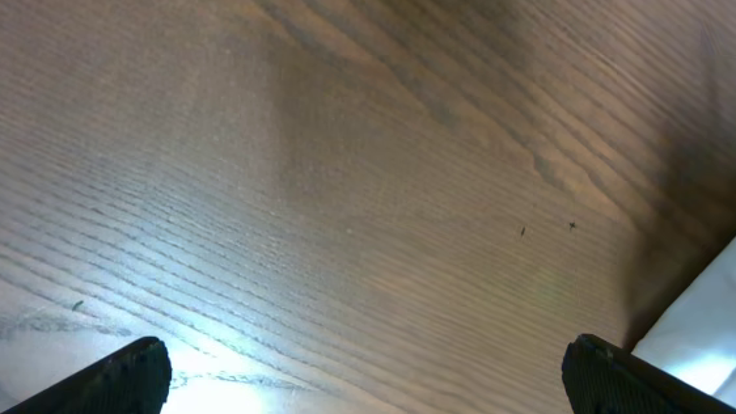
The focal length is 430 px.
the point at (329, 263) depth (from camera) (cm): 25.3
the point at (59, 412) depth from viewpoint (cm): 6.2
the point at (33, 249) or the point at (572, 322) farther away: point at (572, 322)
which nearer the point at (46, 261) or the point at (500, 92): point at (46, 261)
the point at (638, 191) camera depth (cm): 30.0
